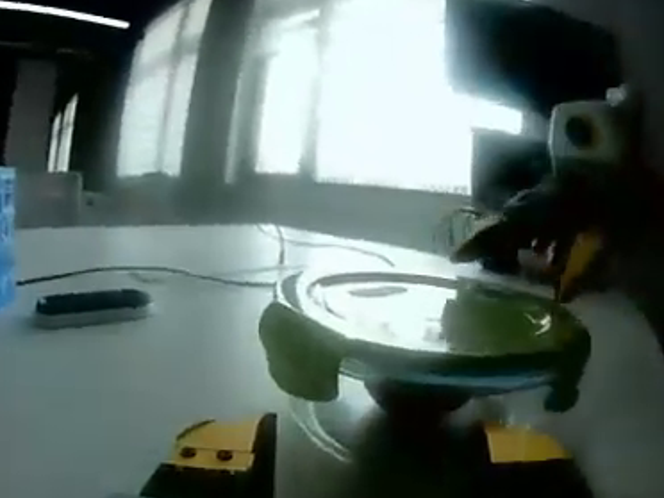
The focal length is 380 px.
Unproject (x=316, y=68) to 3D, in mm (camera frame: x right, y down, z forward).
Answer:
(-102, -996, 1924)

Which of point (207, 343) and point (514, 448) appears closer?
point (514, 448)

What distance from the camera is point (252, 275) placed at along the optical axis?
542 mm

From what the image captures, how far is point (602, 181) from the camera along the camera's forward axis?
0.226 meters

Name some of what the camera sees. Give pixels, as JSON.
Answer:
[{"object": "food storage container", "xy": [420, 338]}]

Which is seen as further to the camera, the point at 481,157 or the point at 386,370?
the point at 481,157

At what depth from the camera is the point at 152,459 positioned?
0.140m

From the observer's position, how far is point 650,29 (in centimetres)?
76.1

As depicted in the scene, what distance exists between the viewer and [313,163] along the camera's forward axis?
1.952 metres

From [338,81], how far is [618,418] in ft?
6.314

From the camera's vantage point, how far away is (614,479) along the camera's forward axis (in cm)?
12.8

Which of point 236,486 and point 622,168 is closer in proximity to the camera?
point 236,486

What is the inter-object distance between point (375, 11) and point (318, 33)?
38.8 centimetres

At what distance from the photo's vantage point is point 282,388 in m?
0.148

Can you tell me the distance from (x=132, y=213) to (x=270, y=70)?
205.2 centimetres

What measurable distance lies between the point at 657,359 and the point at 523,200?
0.258 metres

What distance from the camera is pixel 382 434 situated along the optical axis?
0.186 m

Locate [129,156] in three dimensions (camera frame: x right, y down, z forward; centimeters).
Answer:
(-218.5, -99.3, 354.2)
